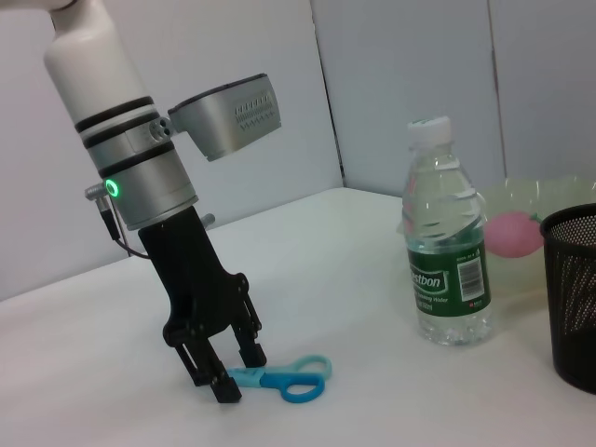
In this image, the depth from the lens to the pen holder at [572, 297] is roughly 35.6 cm.
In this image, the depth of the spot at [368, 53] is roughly 86.6 cm.
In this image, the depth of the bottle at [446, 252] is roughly 43.0 cm.
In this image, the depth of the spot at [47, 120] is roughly 82.0 cm.
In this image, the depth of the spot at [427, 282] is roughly 44.6 cm.
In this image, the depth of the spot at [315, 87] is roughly 100.1 cm.
